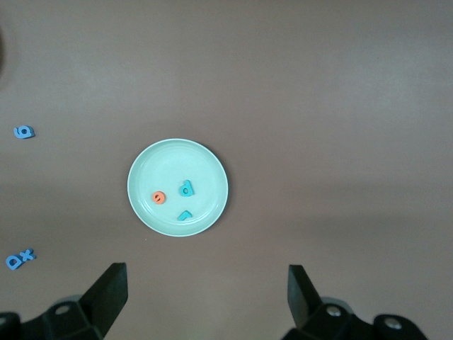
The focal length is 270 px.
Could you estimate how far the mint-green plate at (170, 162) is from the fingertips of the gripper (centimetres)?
40.7 centimetres

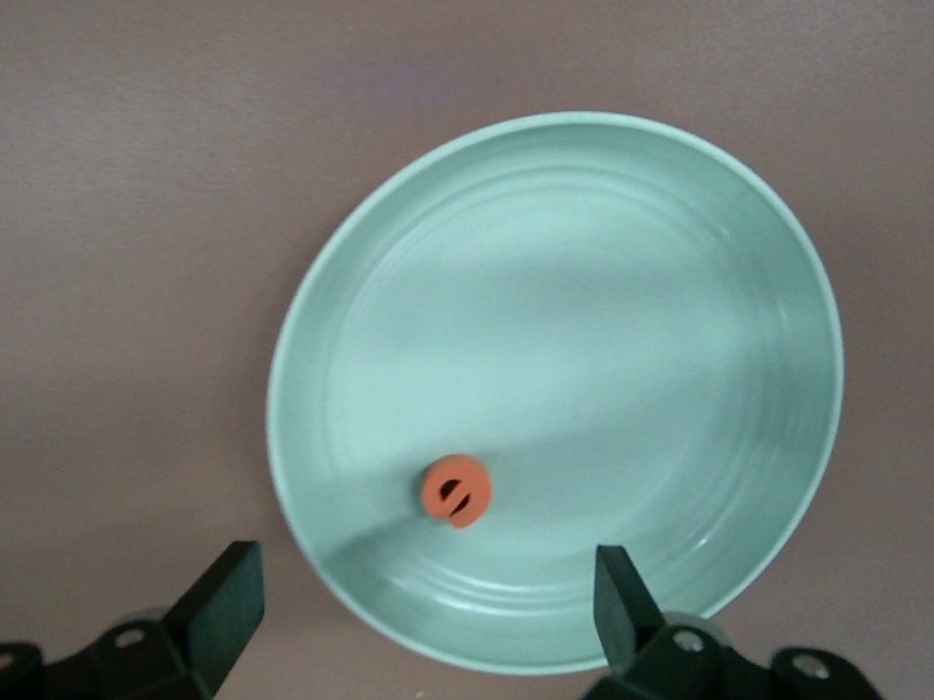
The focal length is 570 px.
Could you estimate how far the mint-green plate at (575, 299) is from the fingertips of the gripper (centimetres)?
10.0 centimetres

